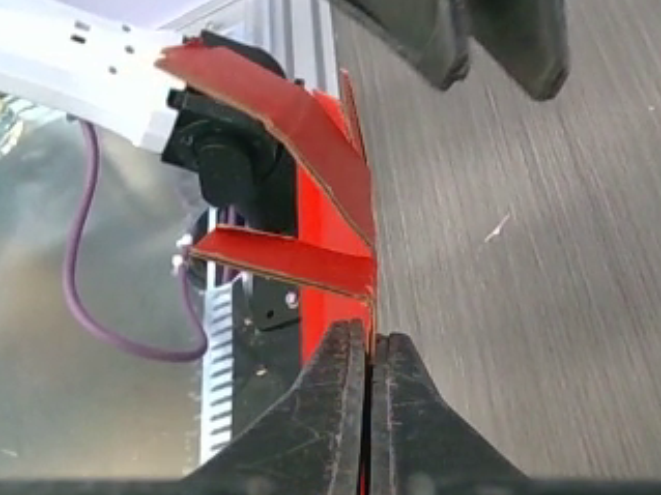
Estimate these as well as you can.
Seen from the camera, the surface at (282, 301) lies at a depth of 57.2 centimetres.
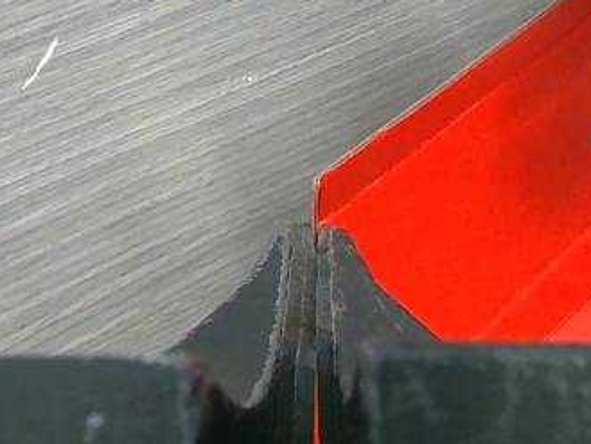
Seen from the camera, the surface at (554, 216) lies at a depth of 22.5 centimetres.
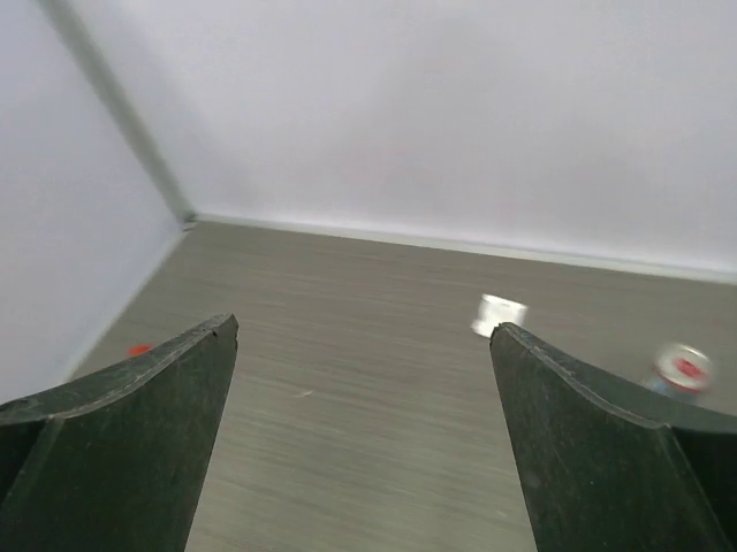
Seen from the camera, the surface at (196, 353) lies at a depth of 11.8 centimetres.
